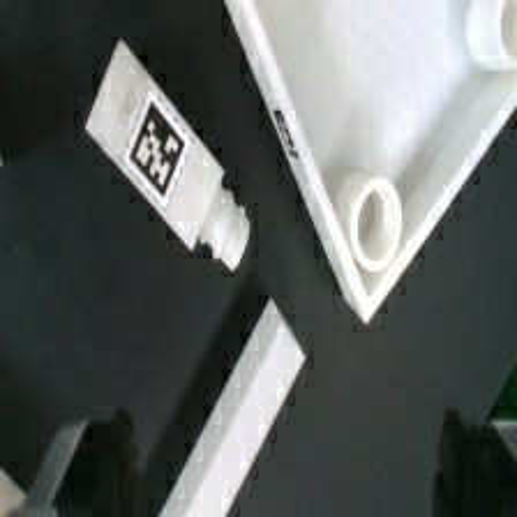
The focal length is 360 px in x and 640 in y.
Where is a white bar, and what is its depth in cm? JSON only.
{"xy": [271, 358], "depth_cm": 21.6}
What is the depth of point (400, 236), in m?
0.235
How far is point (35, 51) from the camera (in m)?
0.197
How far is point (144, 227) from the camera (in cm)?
22.1
